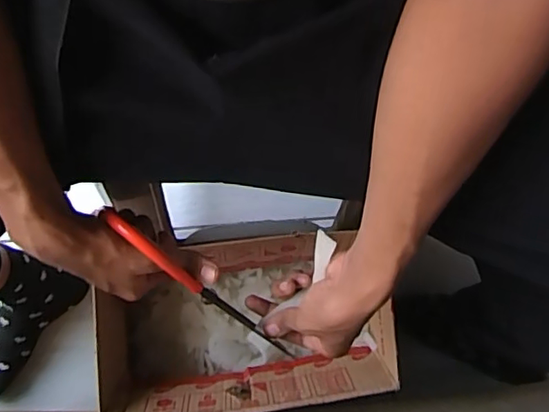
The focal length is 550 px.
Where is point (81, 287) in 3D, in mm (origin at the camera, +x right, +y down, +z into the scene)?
(-275, 117, 773)

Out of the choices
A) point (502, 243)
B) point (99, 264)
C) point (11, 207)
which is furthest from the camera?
point (502, 243)

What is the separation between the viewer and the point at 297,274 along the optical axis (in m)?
0.459

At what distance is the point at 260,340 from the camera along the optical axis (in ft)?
1.565

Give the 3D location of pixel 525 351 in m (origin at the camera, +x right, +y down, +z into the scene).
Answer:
(0.234, 0.136, 0.516)

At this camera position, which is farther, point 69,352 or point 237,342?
point 69,352

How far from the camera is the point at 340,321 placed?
0.399 meters

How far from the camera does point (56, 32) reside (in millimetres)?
292

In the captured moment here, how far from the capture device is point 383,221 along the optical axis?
13.66 inches

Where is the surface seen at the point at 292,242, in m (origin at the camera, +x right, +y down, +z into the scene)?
(0.020, 0.040, 0.601)

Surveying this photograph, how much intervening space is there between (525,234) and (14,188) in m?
0.356

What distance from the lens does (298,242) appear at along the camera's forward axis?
1.976 feet

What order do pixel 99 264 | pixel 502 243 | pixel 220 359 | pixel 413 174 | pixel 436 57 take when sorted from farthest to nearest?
pixel 220 359 > pixel 502 243 > pixel 99 264 > pixel 413 174 > pixel 436 57

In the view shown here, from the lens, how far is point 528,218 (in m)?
0.410

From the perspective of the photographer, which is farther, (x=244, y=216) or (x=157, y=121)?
(x=244, y=216)

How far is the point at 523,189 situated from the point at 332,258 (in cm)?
15.3

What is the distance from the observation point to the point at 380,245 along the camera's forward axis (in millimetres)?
357

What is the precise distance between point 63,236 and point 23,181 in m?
0.049

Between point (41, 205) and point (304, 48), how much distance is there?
0.631 feet

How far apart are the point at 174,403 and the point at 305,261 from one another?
23.2 centimetres

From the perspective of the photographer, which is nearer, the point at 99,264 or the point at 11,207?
the point at 11,207

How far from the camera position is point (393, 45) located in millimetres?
297

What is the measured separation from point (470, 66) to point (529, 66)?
0.026 meters
